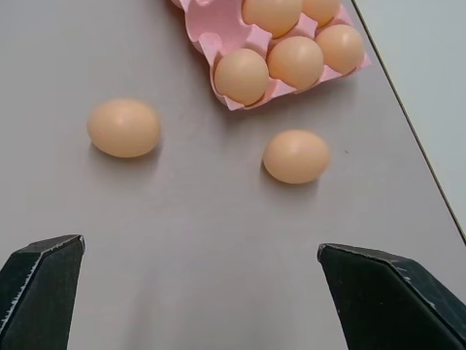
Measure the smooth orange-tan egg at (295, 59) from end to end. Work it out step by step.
True size: about 4.0 cm
Endpoints: (273, 49), (322, 72)
Apparent size = sqrt((322 - 273)^2 + (72 - 49)^2) = 54 px
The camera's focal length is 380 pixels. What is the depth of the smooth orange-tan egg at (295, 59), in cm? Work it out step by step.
Distance = focal length * true size / apparent size = 380 * 4.0 / 54 = 28.1 cm
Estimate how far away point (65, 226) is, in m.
0.249
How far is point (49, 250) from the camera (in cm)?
8.0
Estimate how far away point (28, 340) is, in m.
0.065
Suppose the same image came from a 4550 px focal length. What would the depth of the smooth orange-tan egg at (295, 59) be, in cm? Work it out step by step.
Distance = focal length * true size / apparent size = 4550 * 4.0 / 54 = 337.0 cm
